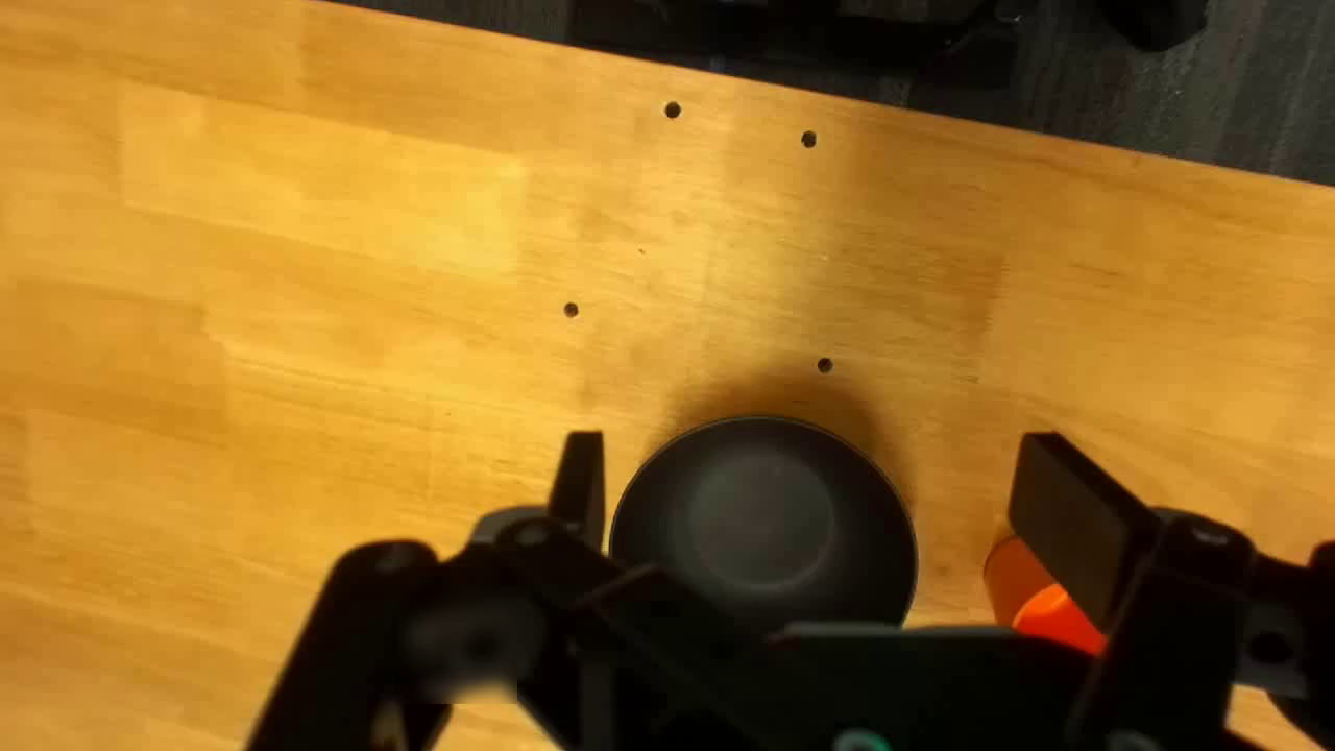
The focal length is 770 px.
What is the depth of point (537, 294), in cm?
47.8
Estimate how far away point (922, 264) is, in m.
0.444
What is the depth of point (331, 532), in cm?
53.3
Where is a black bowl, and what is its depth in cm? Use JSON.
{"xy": [762, 512], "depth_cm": 48.5}
